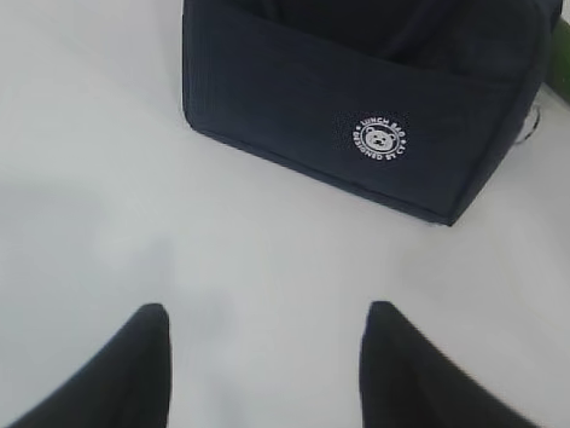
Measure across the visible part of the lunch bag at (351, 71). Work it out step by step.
Real span ≈ 23.3 cm
Endpoints: (181, 71), (545, 71)
Span in the image = 545 - 181 = 364 px
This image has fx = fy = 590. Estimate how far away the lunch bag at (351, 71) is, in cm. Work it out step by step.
Distance = focal length · real span / span in the image = 590 · 23.3 / 364 = 37.8 cm
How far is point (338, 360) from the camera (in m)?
0.359
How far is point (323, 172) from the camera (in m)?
0.429
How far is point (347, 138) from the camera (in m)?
0.391
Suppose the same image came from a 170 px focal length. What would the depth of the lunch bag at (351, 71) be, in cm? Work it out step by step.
Distance = focal length · real span / span in the image = 170 · 23.3 / 364 = 10.9 cm
